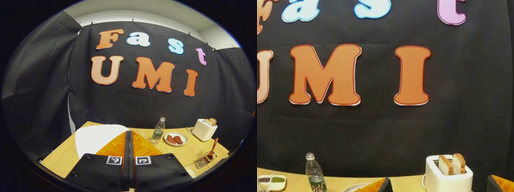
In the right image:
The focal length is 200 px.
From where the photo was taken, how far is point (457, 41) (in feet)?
2.902

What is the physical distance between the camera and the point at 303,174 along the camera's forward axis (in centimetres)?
91.5

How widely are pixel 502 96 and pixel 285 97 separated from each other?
43.07 inches

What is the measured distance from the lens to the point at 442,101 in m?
0.892

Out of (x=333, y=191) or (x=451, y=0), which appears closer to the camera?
(x=333, y=191)

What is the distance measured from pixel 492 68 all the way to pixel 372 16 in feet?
2.191

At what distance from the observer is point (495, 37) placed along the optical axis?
2.806 ft

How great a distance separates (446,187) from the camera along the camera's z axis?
50.3 cm

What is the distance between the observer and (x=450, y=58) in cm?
88.7

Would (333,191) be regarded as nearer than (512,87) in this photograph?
Yes

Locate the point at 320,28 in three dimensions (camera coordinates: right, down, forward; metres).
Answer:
(-0.339, -0.366, 0.883)

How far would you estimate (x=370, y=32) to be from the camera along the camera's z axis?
87.9cm

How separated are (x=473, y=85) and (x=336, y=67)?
0.669m

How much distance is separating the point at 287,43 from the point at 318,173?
0.713m

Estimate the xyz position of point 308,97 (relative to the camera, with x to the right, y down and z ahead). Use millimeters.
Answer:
(-376, 11, 895)

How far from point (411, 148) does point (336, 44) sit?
66.7cm

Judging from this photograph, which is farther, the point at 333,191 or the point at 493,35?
the point at 493,35

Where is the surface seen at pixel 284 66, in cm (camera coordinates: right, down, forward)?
(-52.8, -16.4, 89.1)

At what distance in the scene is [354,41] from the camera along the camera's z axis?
34.76 inches

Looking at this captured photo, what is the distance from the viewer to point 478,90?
868mm

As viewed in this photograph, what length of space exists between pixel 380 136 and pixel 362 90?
255mm
